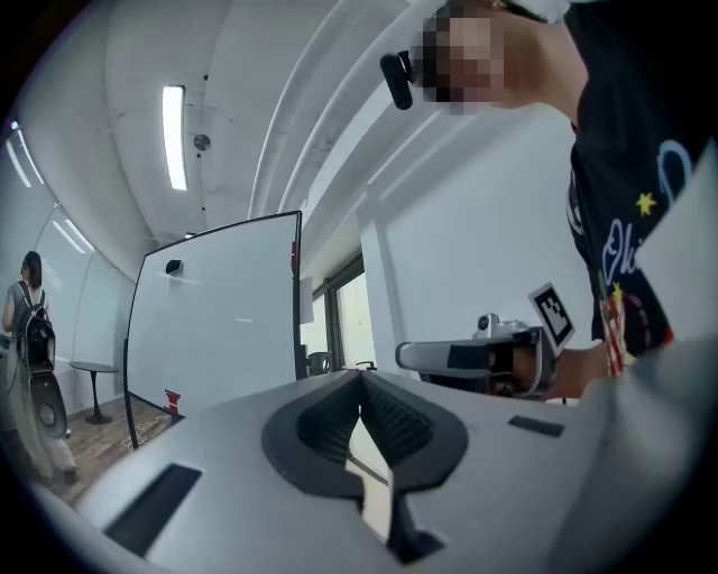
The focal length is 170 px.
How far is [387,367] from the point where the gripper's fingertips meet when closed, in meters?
0.51

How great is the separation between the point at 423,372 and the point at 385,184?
0.81 m

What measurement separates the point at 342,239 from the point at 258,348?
79.6cm

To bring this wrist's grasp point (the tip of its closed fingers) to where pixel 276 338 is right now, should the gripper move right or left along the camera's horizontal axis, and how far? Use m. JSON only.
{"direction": "left", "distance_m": 0.292}

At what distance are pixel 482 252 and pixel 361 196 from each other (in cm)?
62.3

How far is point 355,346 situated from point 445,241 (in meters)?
1.05

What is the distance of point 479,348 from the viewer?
0.11 metres

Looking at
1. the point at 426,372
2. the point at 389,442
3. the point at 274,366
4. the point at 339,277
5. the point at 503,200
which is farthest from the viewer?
the point at 339,277

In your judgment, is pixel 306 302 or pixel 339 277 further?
pixel 339 277

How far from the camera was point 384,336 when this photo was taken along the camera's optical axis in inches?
23.13

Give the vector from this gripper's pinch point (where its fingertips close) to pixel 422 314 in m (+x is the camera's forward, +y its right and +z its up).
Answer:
(0.416, 0.198, -0.039)

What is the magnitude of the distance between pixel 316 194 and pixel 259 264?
64.3 centimetres

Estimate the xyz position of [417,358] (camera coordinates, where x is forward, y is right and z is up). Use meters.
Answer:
(0.129, 0.049, -0.060)

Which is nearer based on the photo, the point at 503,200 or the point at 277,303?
the point at 503,200

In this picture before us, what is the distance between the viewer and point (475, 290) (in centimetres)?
40.8

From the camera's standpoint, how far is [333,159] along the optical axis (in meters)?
0.84

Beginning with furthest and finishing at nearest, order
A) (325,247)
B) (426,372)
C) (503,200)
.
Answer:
(325,247), (503,200), (426,372)

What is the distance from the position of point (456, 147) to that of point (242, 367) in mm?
1091

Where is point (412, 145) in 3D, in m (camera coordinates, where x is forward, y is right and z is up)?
(0.599, 0.235, 0.623)

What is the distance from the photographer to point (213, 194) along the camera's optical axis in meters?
1.94

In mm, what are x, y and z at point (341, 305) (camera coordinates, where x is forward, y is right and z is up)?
(1488, -153, -172)

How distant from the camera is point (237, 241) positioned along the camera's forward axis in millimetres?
669

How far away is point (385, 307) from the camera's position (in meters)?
0.60

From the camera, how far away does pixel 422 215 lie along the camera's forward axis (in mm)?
557

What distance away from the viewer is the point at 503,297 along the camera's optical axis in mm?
350

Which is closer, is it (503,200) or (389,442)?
(389,442)

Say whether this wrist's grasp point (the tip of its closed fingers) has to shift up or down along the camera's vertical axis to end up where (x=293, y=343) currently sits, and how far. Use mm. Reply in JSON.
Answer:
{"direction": "down", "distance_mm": 140}
